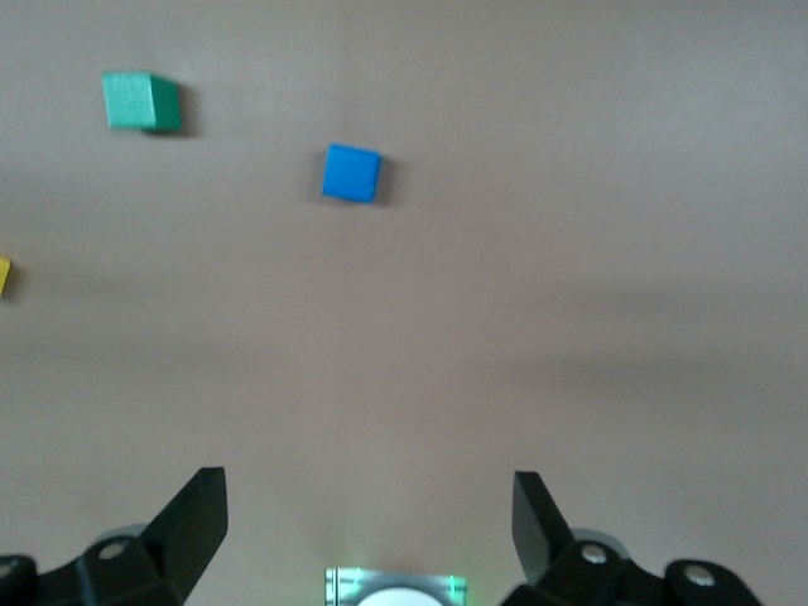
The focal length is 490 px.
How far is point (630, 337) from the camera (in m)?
0.558
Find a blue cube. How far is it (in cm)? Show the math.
Pixel: (350, 172)
Edge pixels: (324, 168), (377, 179)
Size in the image = sqrt((377 - 324)**2 + (179 - 168)**2) = 54 px
Physical size ~ 5.2 cm
Depth = focal length * physical size / size in the image = 490 * 5.2 / 54 = 47.2 cm
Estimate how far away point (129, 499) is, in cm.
65.0
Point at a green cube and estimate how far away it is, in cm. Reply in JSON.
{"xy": [140, 102], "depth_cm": 46.3}
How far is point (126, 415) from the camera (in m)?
0.616
